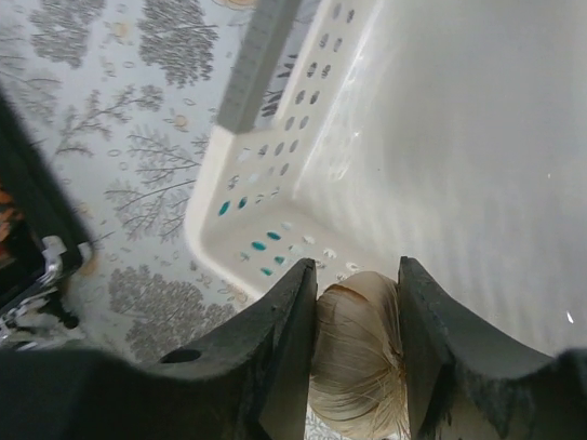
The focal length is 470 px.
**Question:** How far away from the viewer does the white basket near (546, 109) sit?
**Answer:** 21.6 cm.

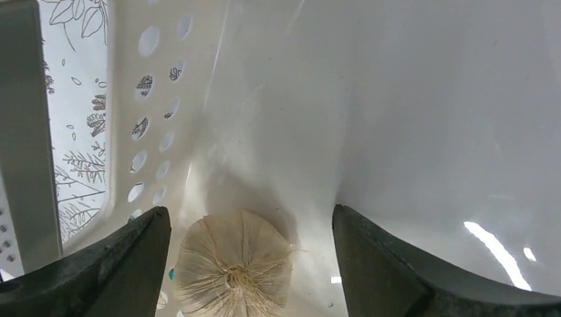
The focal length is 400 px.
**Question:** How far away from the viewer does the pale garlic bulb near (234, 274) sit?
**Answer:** 14.6 cm.

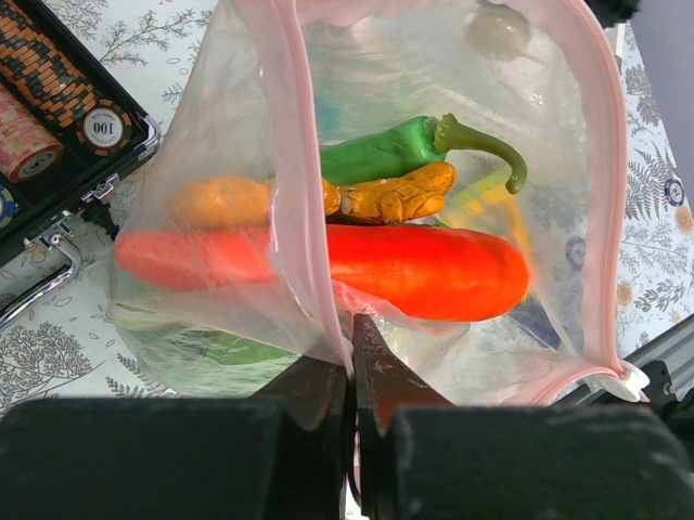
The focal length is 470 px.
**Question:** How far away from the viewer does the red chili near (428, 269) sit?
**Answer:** 15.7 cm.

